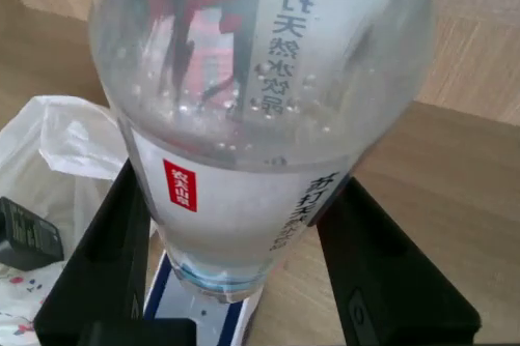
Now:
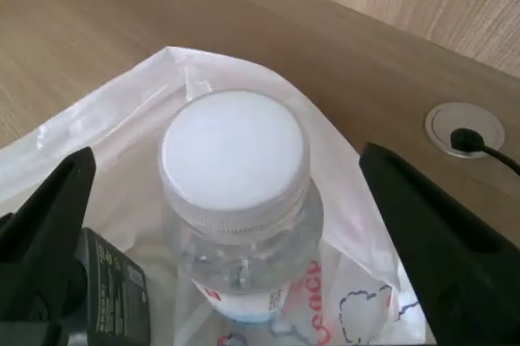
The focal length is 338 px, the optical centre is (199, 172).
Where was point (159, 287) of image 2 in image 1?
[64, 230]
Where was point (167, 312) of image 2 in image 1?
[70, 241]
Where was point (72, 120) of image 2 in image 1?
out of view
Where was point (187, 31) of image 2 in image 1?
[66, 79]
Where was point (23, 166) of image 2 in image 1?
out of view
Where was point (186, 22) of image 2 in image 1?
[65, 73]
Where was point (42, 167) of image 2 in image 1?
out of view
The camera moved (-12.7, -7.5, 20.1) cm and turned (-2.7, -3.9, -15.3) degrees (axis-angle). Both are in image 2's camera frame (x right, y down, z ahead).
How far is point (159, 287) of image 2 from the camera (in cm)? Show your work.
Match in image 1: (64, 230)
Lens distortion: small
Without the rotation = (64, 230) rotated by (2.7, 3.9, 15.3) degrees = (82, 179)
Parallax in y = 179 − 287 = -108 px
Pixels from centre = 179 − 172 = 7 px
Depth = (focal length × move down − pixels from centre × move ahead) ÷ parallax = (338 × (-7.5) − 7 × 20.1) ÷ (-108) = (-2535 − 140.7) ÷ (-108) = -2675.7 ÷ (-108) = 24.8 cm
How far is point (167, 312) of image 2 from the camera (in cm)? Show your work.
Match in image 1: (70, 241)
Lens distortion: small
Without the rotation = (70, 241) rotated by (2.7, 3.9, 15.3) degrees = (85, 191)
Parallax in y = 191 − 312 = -121 px
Pixels from centre = 191 − 172 = 19 px
Depth = (focal length × move down − pixels from centre × move ahead) ÷ parallax = (338 × (-7.5) − 19 × 20.1) ÷ (-121) = (-2535 − 381.9) ÷ (-121) = -2916.9 ÷ (-121) = 24.1 cm
